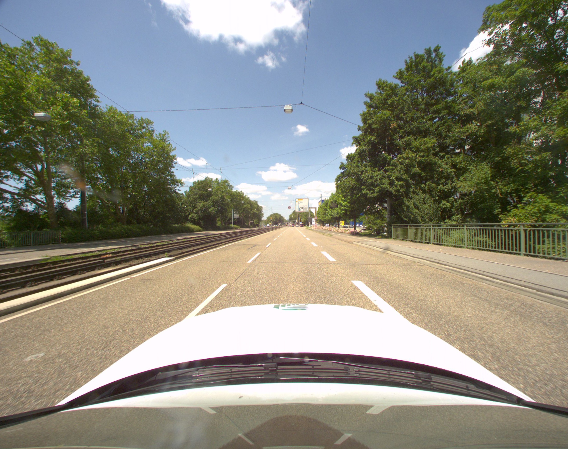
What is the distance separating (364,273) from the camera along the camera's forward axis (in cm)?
604

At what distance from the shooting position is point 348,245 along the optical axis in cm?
1392

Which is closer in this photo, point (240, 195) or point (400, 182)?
point (400, 182)

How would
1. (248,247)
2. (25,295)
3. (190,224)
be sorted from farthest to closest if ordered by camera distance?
(190,224) → (248,247) → (25,295)

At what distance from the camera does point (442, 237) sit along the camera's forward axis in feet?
38.4

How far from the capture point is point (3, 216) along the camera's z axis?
22198mm

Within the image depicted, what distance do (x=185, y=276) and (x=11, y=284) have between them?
4.65 m

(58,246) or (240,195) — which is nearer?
(58,246)

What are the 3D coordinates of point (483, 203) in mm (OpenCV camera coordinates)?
(11604, -1135, 12592)

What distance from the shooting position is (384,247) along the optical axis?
36.4 ft

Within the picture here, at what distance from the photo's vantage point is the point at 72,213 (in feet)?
70.8

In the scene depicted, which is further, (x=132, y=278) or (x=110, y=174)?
(x=110, y=174)

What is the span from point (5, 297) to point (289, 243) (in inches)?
507

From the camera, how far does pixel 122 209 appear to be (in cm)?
3623

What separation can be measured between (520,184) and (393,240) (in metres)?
7.20

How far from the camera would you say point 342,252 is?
10.7 m

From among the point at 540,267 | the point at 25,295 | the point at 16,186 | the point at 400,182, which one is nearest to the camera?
the point at 25,295

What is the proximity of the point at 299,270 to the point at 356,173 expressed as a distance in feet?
47.4

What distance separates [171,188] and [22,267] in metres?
28.3

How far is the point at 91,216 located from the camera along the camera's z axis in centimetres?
2605

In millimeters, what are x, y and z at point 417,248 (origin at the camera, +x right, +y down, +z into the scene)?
(6252, 1196, 10275)

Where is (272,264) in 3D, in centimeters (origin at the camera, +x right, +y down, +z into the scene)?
(-55, 145, 753)

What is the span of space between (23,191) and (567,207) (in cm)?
4071
